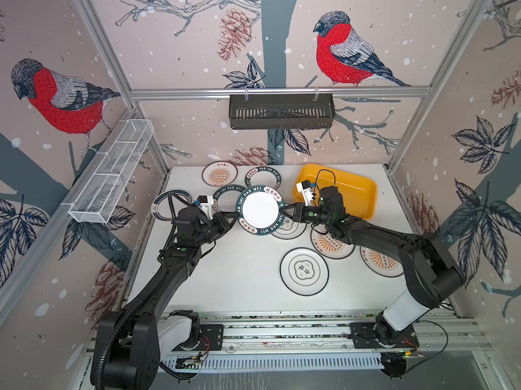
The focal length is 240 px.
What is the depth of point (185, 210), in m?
0.670
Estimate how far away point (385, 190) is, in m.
1.150
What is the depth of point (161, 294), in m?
0.486
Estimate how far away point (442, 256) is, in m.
0.478
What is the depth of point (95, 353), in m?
0.399
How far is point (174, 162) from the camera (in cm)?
124.1
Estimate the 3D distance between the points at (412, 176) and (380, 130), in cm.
26.4
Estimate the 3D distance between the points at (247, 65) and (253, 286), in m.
0.825
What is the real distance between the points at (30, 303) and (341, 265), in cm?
92.5
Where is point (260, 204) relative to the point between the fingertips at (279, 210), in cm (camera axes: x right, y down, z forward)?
-6.9, -2.1, -0.1
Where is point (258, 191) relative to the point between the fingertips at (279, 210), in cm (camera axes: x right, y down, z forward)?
-7.4, -6.8, 0.7
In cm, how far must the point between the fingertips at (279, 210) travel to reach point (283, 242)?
17.8
